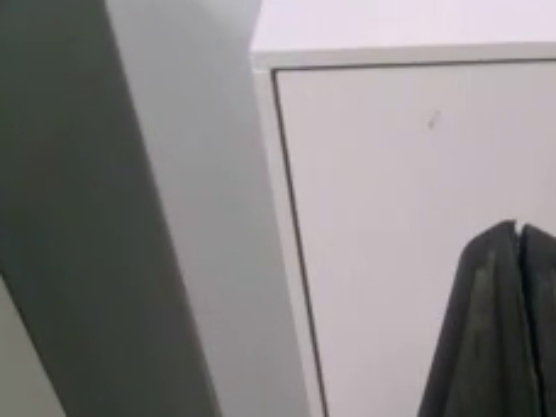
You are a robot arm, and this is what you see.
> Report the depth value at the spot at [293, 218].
498 mm
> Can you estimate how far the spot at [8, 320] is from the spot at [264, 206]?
327 mm
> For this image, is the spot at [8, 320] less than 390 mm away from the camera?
No
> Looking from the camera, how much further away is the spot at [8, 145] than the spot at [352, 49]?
124 mm
